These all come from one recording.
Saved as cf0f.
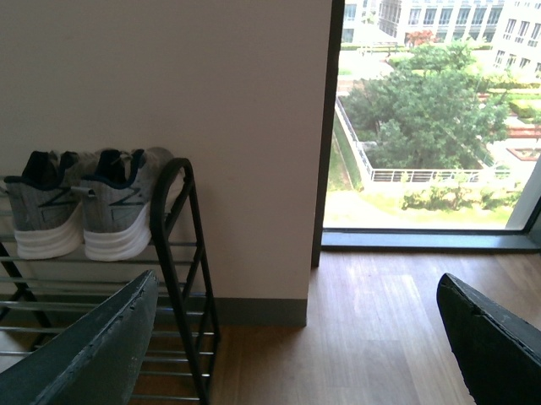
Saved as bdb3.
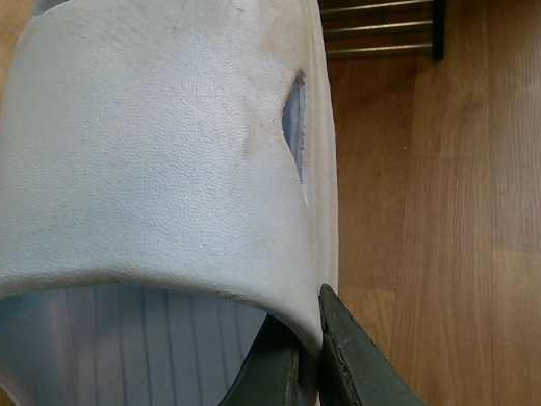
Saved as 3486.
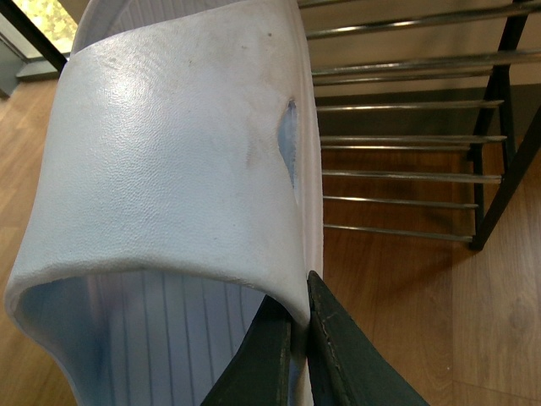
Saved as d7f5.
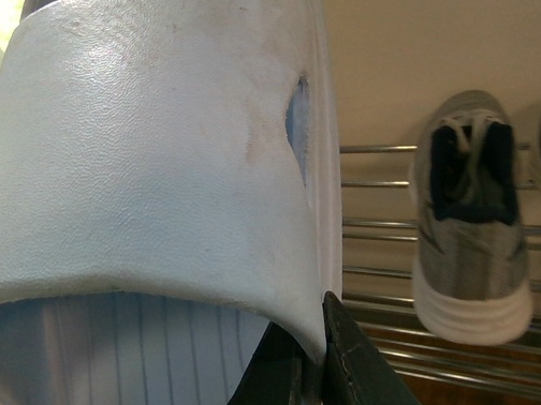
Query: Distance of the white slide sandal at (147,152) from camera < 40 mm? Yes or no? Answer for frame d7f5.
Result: No
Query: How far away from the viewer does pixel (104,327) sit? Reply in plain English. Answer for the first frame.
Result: The z-distance from the camera to pixel (104,327) is 73 mm.
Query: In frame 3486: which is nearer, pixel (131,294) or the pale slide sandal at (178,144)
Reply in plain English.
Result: Between pixel (131,294) and the pale slide sandal at (178,144), the lens is nearest to the pale slide sandal at (178,144).
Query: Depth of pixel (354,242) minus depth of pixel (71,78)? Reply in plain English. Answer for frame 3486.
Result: Subtracting the depth of pixel (71,78) from that of pixel (354,242) gives 475 mm.
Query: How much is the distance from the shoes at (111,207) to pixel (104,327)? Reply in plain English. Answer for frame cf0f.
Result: The Euclidean distance from the shoes at (111,207) to pixel (104,327) measures 388 mm.
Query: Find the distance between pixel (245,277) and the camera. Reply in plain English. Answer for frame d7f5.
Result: As far as I can tell, pixel (245,277) is 68 mm from the camera.
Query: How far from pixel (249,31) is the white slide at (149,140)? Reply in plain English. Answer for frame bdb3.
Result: The distance from the white slide at (149,140) to pixel (249,31) is 35 mm.
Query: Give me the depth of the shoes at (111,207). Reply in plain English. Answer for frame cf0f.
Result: The shoes at (111,207) have a depth from the camera of 423 mm.
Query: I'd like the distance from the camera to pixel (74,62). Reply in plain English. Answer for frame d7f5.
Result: The camera sees pixel (74,62) at a depth of 87 mm.
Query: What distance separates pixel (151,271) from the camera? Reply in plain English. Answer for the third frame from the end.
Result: The distance between the lens and pixel (151,271) is 63 mm.
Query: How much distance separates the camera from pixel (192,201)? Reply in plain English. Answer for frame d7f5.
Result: Looking through the camera, pixel (192,201) is about 70 mm away.
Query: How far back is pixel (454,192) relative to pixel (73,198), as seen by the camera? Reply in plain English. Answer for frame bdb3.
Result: With pixel (73,198) set to zero depth, pixel (454,192) sits at 493 mm.
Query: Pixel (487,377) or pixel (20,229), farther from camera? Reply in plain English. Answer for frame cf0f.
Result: From the camera's viewpoint, the farther of pixel (487,377) and pixel (20,229) is pixel (20,229).
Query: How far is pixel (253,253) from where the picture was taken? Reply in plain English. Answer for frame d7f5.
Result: Pixel (253,253) is at a depth of 70 mm.
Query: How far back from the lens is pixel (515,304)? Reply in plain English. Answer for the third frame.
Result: The estimated depth of pixel (515,304) from the camera is 455 mm.
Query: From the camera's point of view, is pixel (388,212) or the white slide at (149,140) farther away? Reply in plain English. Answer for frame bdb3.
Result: Comparing pixel (388,212) and the white slide at (149,140), the more distant object is pixel (388,212).
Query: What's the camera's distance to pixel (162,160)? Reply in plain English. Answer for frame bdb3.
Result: Seen from the camera, pixel (162,160) lies at a depth of 73 mm.
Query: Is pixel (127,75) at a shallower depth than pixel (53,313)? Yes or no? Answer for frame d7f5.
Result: Yes
